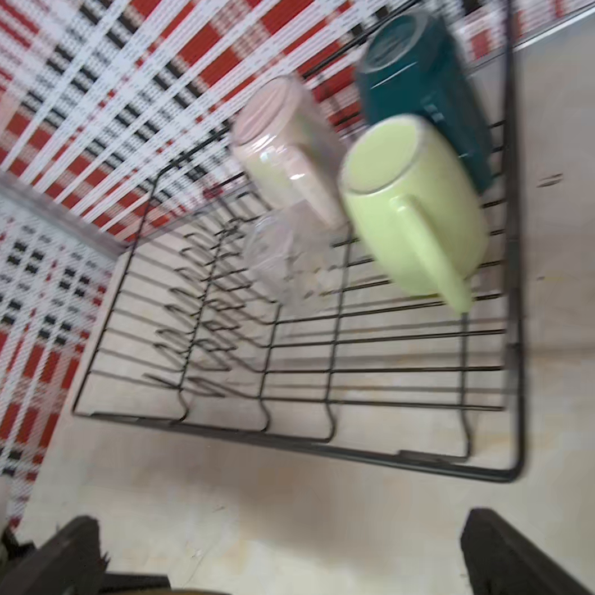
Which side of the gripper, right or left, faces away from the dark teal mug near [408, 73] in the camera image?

Left.

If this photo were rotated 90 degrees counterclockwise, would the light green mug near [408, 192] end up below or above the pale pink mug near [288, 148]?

Above.

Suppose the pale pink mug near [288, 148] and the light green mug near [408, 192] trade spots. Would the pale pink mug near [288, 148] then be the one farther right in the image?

Yes.

